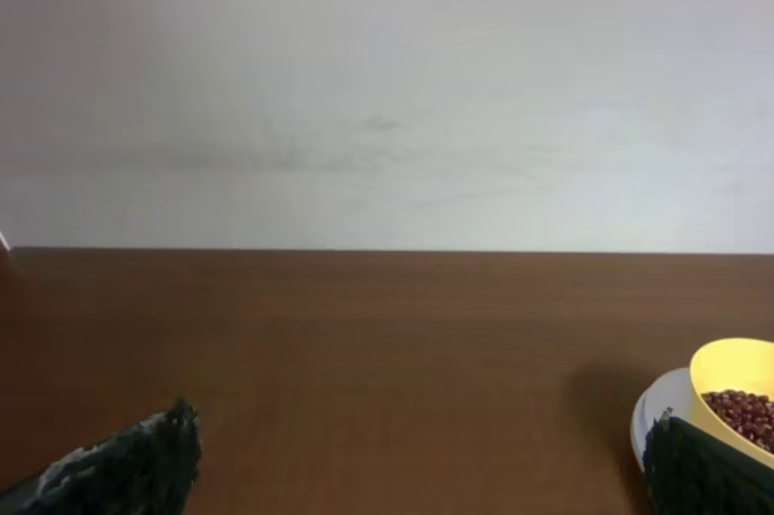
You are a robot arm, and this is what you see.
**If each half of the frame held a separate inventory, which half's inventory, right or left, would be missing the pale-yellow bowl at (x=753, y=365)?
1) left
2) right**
1

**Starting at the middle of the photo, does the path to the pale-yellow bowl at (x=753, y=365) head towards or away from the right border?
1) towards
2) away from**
1

